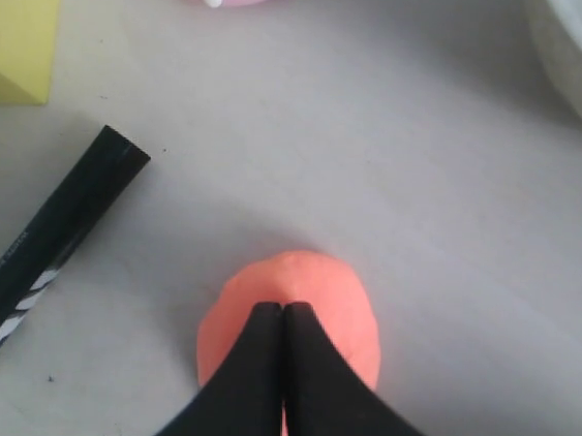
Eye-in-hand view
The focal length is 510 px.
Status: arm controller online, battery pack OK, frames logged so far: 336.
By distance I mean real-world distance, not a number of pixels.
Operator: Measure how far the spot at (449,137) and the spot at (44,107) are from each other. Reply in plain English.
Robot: Around 12.7 cm, point to point.
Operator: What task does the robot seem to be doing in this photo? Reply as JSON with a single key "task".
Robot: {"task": "picking up or placing an object on a tabletop"}
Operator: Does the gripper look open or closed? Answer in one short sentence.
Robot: The gripper looks closed, with its dark fingers together.
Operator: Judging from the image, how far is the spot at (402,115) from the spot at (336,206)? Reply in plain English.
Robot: approx 3.4 cm
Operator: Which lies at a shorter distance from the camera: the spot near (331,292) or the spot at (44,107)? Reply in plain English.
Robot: The spot near (331,292).
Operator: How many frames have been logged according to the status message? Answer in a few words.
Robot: 336 frames
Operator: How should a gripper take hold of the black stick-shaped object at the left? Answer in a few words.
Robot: Grip across its narrow width.
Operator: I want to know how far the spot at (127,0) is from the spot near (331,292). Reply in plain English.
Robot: I'd say 11.8 cm.
